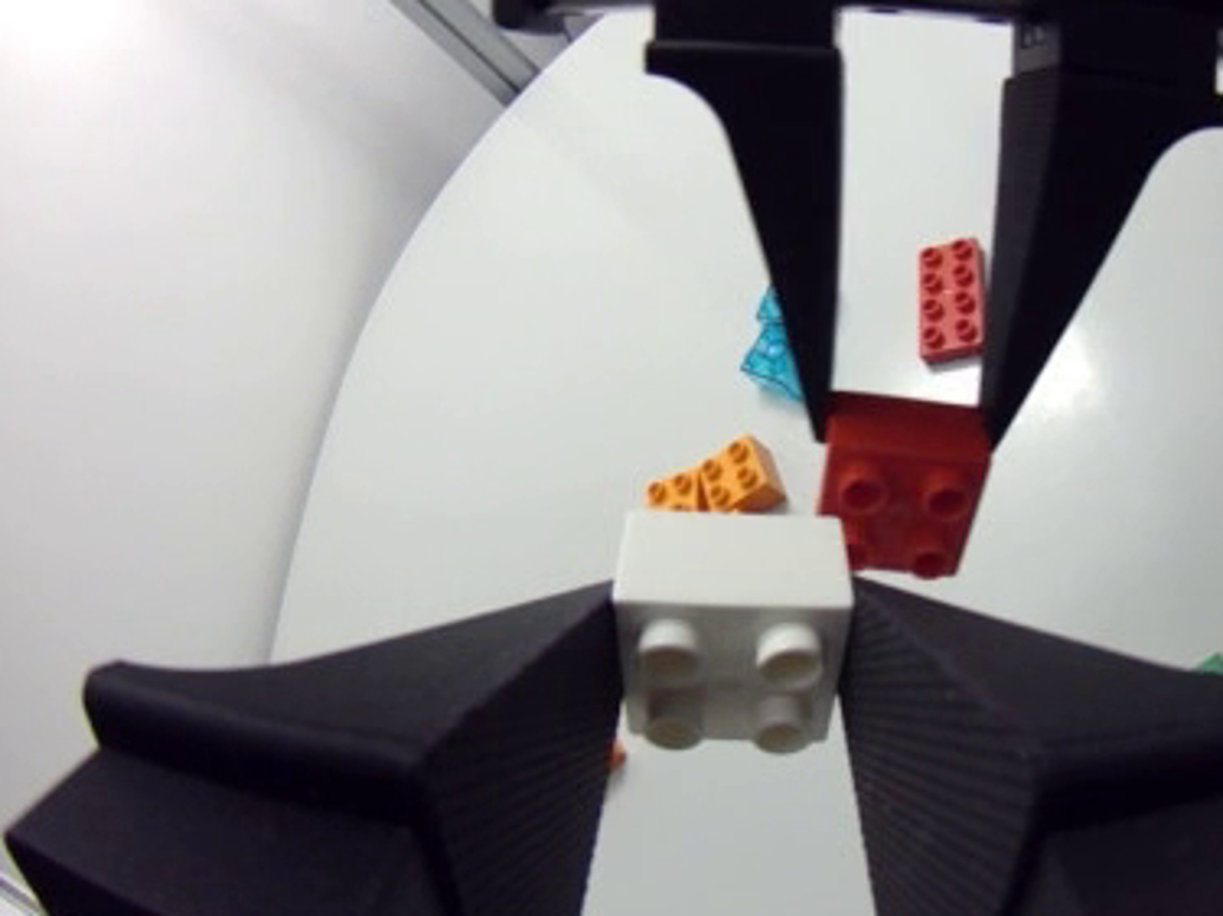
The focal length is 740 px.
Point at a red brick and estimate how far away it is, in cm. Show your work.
Location: (905, 487)
Endpoints: (823, 479), (979, 496)
Span in the image = √((979 - 823)² + (496 - 479)²) = 157 px
Actual span ≈ 2.9 cm
Distance = focal length · actual span / span in the image = 740 · 2.9 / 157 = 13.7 cm
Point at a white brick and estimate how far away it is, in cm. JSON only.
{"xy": [735, 634], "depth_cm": 9.8}
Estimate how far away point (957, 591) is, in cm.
27.2
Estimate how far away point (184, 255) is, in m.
0.667
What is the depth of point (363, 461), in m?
0.650
